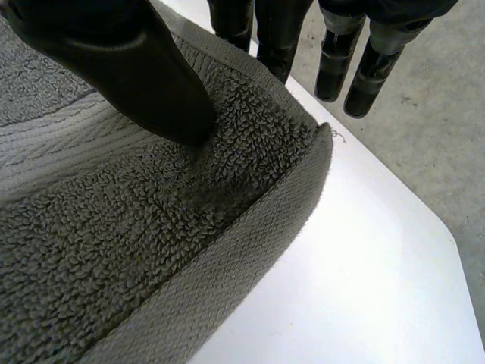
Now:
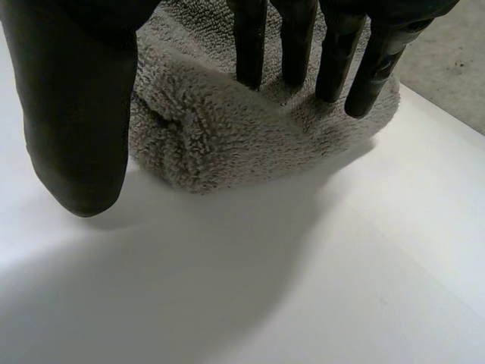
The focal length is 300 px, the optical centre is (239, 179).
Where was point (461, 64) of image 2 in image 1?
[313, 38]
